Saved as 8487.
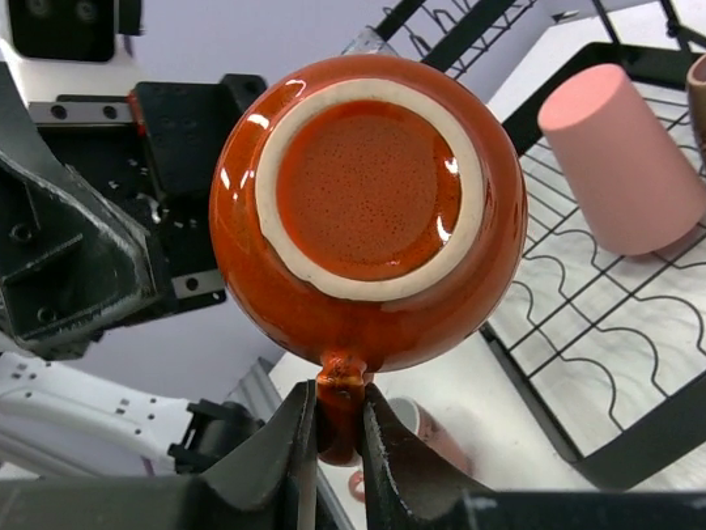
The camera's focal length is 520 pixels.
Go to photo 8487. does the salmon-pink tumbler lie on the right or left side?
right
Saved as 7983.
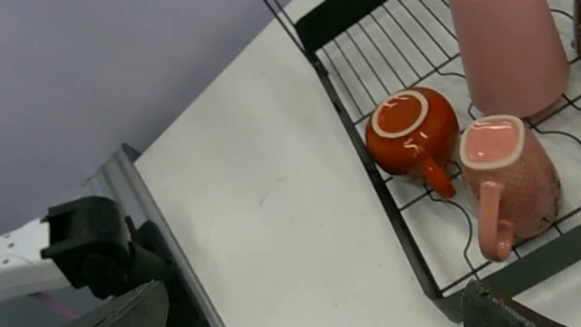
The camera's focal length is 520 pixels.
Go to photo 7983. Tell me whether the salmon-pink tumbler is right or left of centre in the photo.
right
